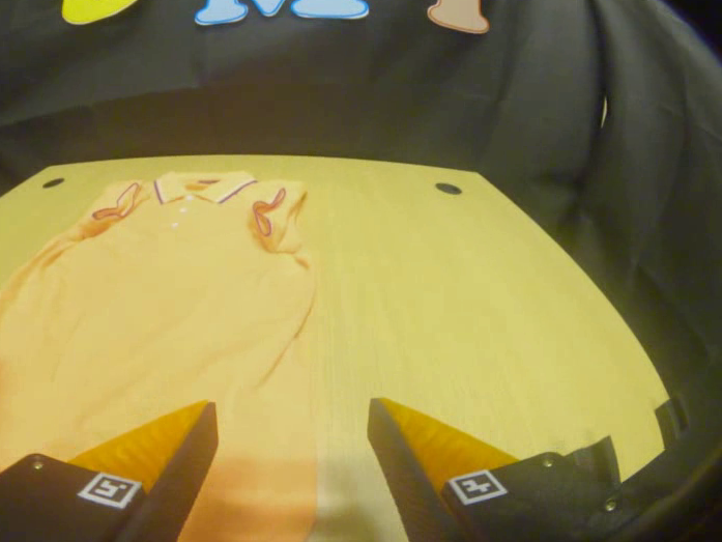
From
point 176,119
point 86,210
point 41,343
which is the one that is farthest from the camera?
point 176,119

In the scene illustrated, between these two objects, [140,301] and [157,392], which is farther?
[140,301]

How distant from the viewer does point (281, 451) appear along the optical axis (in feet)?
0.625

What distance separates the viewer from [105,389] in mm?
186

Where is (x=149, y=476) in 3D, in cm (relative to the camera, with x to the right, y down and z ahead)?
(-6.1, 7.5, 6.8)

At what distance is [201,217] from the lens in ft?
1.347

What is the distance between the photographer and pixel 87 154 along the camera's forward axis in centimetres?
55.1

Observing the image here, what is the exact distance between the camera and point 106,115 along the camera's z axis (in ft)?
1.646

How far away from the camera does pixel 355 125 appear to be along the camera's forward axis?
0.646 meters

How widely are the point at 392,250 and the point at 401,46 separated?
0.503 m

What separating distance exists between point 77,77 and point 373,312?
2.795 ft

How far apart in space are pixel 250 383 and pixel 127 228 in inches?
12.18

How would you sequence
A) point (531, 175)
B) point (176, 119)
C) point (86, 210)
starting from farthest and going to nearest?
point (531, 175), point (176, 119), point (86, 210)

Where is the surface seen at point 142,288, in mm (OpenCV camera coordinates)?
(-221, 22, 283)

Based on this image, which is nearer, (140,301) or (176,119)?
(140,301)

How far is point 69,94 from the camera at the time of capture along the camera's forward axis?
0.430 m

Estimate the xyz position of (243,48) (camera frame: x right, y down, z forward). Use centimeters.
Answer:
(-20.3, -50.8, 48.5)

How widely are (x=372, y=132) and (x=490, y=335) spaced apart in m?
0.547

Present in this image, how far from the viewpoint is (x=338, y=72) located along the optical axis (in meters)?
0.555

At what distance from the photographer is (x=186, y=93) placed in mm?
527

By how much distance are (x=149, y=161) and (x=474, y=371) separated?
2.462ft

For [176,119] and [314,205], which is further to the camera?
[176,119]

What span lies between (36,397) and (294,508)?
230mm
